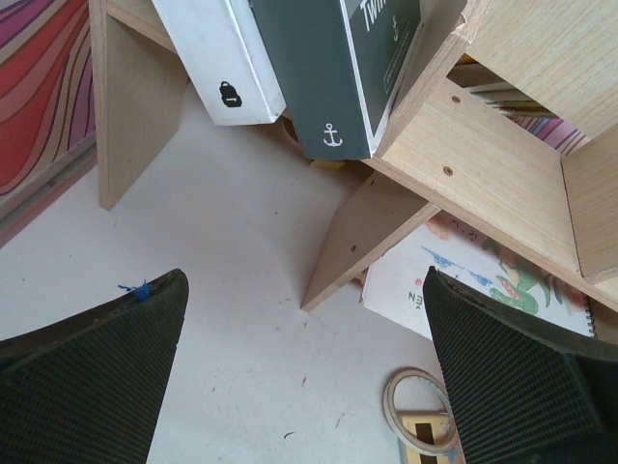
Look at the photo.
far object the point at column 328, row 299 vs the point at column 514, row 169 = point at column 328, row 299
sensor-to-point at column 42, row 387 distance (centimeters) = 6.9
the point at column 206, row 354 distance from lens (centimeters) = 38.1
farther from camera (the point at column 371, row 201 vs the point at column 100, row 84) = point at column 371, row 201
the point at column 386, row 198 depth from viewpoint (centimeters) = 35.8
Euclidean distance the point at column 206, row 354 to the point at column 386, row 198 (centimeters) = 23.6
